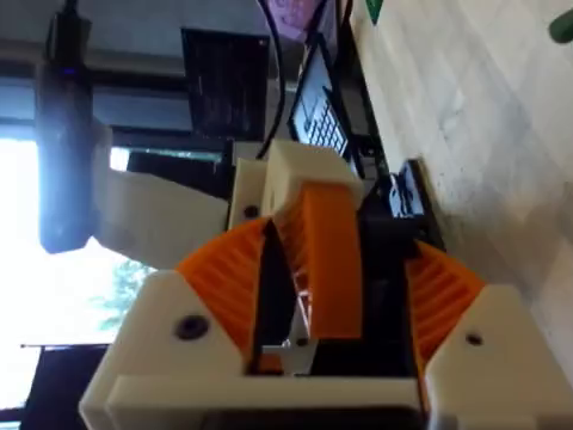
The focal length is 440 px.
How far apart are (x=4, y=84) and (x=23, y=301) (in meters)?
1.44

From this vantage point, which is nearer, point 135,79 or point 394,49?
point 394,49

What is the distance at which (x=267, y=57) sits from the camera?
191.9 centimetres

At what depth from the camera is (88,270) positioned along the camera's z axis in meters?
2.77

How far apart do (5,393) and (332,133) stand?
243.1 cm

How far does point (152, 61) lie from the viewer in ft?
9.88

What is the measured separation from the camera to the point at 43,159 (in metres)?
0.27

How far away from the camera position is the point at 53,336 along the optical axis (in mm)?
2580

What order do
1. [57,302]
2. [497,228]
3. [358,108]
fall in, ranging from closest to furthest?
[497,228] → [358,108] → [57,302]

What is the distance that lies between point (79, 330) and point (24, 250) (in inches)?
24.91

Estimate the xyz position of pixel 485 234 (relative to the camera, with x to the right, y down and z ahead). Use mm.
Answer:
(152, 15, 322)

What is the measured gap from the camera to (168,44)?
292.1cm

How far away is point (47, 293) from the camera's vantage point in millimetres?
2696

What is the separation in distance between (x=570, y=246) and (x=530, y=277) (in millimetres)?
41

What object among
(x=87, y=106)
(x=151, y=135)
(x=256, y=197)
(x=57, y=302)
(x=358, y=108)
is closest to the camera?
(x=256, y=197)

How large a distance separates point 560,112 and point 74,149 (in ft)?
0.95

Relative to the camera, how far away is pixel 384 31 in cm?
58.6

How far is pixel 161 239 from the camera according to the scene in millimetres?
276

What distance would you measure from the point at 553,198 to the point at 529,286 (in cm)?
5.9

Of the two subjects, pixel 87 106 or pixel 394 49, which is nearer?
pixel 87 106

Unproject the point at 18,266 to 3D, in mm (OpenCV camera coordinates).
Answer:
(-1579, 307, 2753)

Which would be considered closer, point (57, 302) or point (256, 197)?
point (256, 197)

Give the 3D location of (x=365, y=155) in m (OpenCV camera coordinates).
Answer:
(0.112, -0.083, 0.606)
